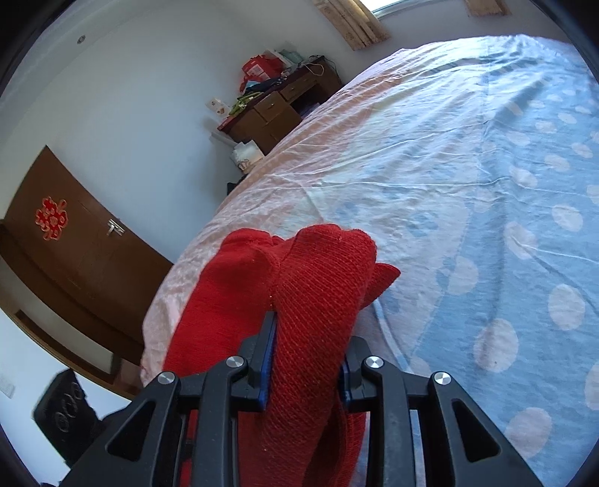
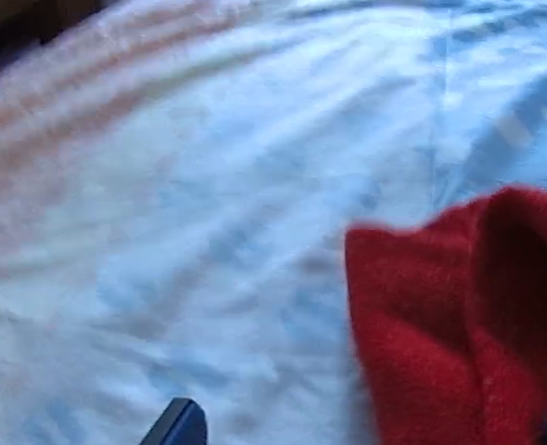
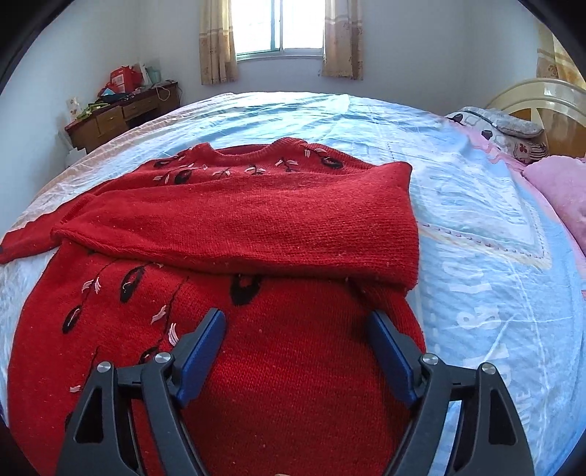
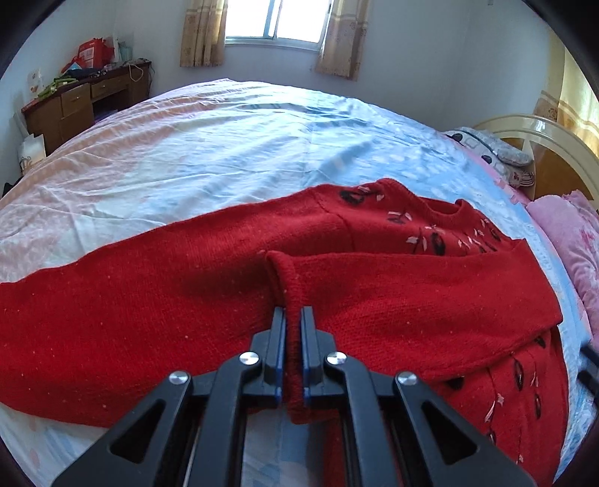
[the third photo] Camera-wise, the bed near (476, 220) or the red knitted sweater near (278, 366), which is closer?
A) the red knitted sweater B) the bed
A
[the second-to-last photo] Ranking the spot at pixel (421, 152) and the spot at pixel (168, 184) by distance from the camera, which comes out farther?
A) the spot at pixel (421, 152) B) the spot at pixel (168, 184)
A
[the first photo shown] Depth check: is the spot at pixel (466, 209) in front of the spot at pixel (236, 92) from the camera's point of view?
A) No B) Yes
B
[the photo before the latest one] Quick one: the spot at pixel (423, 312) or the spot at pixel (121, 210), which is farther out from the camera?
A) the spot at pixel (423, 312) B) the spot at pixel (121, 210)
B
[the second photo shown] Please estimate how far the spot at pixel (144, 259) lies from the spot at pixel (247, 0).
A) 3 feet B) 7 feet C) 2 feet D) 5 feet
C
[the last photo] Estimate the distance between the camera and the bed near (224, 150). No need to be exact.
1 foot.
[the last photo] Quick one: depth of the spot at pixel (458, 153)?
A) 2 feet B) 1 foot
A
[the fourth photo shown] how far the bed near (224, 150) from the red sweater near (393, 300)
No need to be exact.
1 foot.
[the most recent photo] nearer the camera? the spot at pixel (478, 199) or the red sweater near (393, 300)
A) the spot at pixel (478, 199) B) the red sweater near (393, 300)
B
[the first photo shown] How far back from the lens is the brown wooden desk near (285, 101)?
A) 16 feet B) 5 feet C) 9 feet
B
